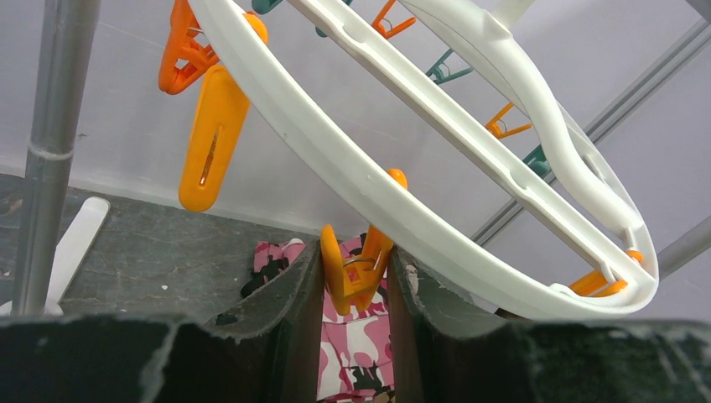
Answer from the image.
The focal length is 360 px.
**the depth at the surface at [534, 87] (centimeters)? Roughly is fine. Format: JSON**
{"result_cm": 22}

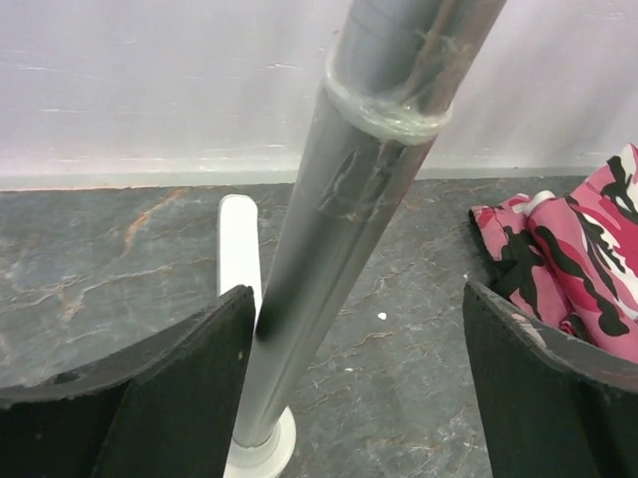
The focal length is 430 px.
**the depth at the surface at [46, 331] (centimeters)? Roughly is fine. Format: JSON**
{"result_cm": 30}

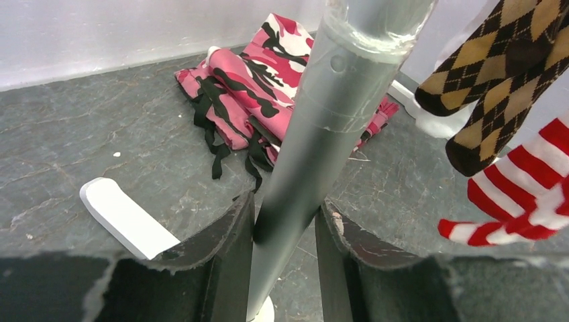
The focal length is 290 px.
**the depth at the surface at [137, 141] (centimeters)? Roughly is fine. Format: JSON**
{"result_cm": 35}

